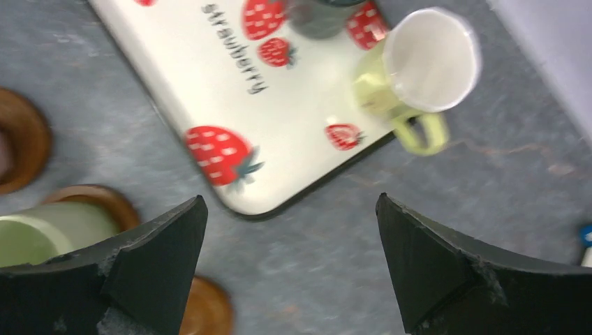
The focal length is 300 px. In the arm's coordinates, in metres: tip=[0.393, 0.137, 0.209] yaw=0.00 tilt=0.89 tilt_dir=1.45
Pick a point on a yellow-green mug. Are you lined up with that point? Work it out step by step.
Yellow-green mug: at (416, 76)
Spot straight below the gripper: (269, 181)
Offset right in the image ≈ 0.148 m
Offset up in the image ≈ 0.109 m
Image right, in the arm's axes = (cos(yaw), sin(yaw)) = (cos(0.00), sin(0.00)) = (1.000, 0.000)
Image up, in the arm's axes = (-sin(yaw), cos(yaw)) = (0.000, 1.000)
Move = offset right · image right + offset up · image up = 0.148 · (1.000, 0.000) + 0.109 · (0.000, 1.000) = (0.148, 0.109) m
Target = tip + move = (0.393, 0.137) + (0.148, 0.109) = (0.541, 0.246) m
Distance to move = √(0.148² + 0.109²) = 0.184 m
Lined up (within 0.02 m)? 0.184 ≥ 0.02, so no
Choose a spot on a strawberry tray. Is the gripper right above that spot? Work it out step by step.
Strawberry tray: at (247, 82)
Spot straight below the gripper: (269, 181)
Offset right in the image ≈ -0.024 m
Offset up in the image ≈ 0.110 m
Image right, in the arm's axes = (cos(yaw), sin(yaw)) = (cos(0.00), sin(0.00)) = (1.000, 0.000)
Image up, in the arm's axes = (-sin(yaw), cos(yaw)) = (0.000, 1.000)
Move = offset right · image right + offset up · image up = -0.024 · (1.000, 0.000) + 0.110 · (0.000, 1.000) = (-0.024, 0.110) m
Target = tip + move = (0.393, 0.137) + (-0.024, 0.110) = (0.369, 0.247) m
Distance to move = √((-0.024)² + 0.110²) = 0.113 m
Lined up (within 0.02 m)? 0.113 ≥ 0.02, so no
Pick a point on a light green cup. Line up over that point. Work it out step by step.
Light green cup: at (52, 229)
Spot straight below the gripper: (269, 181)
Offset right in the image ≈ -0.170 m
Offset up in the image ≈ -0.030 m
Image right, in the arm's axes = (cos(yaw), sin(yaw)) = (cos(0.00), sin(0.00)) = (1.000, 0.000)
Image up, in the arm's axes = (-sin(yaw), cos(yaw)) = (0.000, 1.000)
Move = offset right · image right + offset up · image up = -0.170 · (1.000, 0.000) + (-0.030) · (0.000, 1.000) = (-0.170, -0.030) m
Target = tip + move = (0.393, 0.137) + (-0.170, -0.030) = (0.223, 0.107) m
Distance to move = √((-0.170)² + (-0.030)²) = 0.173 m
Lined up already (within 0.02 m)? 0.173 ≥ 0.02, so no
